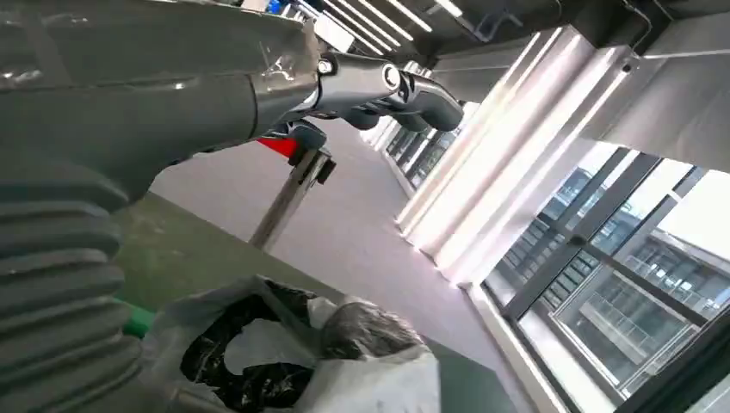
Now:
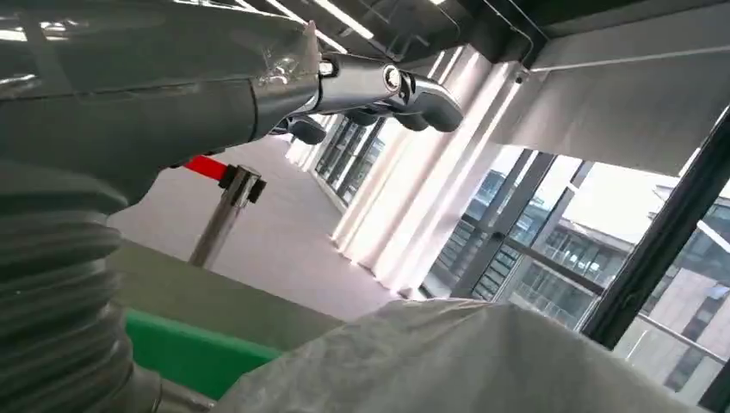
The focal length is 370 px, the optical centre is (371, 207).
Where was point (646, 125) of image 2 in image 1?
out of view
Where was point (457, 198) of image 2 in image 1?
[535, 194]
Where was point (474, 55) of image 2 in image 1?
[575, 38]
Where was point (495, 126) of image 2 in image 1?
[589, 119]
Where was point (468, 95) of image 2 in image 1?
[561, 84]
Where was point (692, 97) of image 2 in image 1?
out of view
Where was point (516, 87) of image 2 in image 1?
[622, 76]
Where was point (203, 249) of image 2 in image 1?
[267, 224]
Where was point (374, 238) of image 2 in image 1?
[440, 227]
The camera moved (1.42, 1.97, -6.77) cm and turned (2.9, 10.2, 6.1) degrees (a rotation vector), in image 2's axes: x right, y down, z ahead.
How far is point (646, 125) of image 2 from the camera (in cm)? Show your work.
Same point in image 1: out of view, so can't triangulate
Estimated depth ~ 219.5 cm
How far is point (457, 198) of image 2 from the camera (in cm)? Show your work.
Same point in image 1: (535, 194)
Lens distortion: small
Without the rotation = (535, 194) rotated by (-2.9, -10.2, -6.1) degrees = (460, 200)
Parallax in x = 460 - 457 = 3 px, too small to triangulate
Estimated depth ~ 333.4 cm
